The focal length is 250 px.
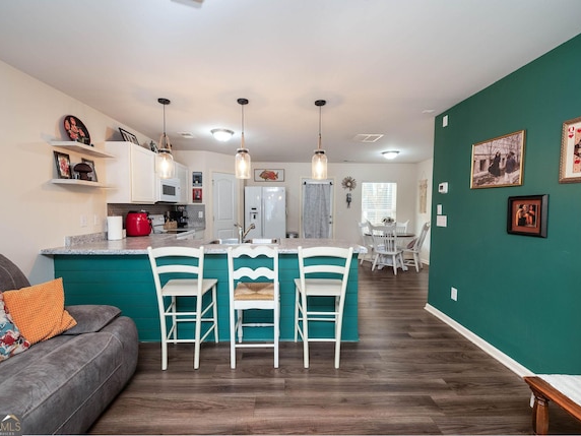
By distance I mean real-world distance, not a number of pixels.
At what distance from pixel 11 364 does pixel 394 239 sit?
504 cm

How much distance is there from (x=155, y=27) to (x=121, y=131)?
6.90 feet

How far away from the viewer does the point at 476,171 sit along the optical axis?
248 cm

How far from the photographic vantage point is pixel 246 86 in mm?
2268

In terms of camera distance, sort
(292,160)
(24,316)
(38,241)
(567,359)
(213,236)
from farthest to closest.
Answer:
(292,160) → (213,236) → (38,241) → (567,359) → (24,316)

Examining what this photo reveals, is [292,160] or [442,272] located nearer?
[442,272]

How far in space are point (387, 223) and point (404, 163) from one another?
1.59 metres

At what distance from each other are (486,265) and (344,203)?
4043mm

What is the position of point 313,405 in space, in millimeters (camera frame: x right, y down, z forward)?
(143, 1204, 1627)

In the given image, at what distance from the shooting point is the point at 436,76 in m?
2.12

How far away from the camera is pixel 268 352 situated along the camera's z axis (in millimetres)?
2219

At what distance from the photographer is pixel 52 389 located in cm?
113

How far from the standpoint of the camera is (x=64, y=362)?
1266 mm

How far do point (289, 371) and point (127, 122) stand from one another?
346cm

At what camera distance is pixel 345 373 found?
76.8 inches

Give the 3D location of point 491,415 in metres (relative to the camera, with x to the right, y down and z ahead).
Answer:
(1.23, 1.22, 1.60)

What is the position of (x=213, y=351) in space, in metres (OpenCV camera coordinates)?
(-0.69, 1.19, 2.22)

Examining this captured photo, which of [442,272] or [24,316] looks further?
[442,272]

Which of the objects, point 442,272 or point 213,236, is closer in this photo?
point 442,272

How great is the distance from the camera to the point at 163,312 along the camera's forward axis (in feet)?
6.40

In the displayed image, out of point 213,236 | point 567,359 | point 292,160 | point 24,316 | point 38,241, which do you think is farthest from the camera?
point 292,160

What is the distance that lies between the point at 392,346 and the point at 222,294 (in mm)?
1653

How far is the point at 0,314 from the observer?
1.34 metres
